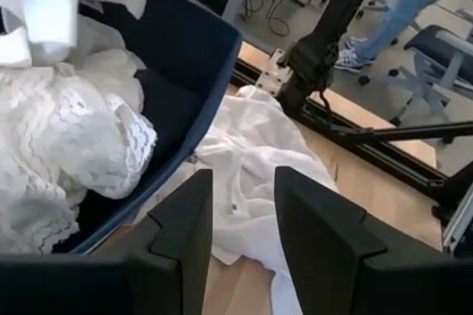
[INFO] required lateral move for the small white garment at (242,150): right
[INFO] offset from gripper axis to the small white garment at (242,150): right 0.043 m, down 0.176 m
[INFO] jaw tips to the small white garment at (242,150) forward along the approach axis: 0.410 m
